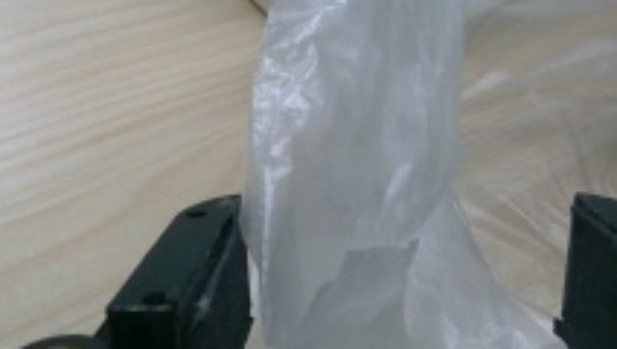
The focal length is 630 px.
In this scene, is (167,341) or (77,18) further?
(77,18)

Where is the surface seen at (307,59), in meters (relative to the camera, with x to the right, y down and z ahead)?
(0.000, -0.015, 0.083)

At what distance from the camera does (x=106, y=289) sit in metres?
0.198

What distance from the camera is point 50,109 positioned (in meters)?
0.250

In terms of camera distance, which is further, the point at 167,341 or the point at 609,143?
the point at 609,143

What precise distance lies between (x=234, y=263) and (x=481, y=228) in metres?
0.164

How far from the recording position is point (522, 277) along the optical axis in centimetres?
21.9

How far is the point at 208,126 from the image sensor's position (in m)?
0.255

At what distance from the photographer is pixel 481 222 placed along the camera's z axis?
234mm

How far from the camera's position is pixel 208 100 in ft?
0.869

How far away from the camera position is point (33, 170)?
228 millimetres

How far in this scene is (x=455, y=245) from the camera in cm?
22.0

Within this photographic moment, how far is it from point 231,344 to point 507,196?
184 millimetres

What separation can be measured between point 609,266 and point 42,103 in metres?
0.223

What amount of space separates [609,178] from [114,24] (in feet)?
0.750

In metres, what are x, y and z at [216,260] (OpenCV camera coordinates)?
(-0.012, 0.011, 0.082)

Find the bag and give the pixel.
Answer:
(382,65)

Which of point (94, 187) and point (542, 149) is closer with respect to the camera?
point (94, 187)
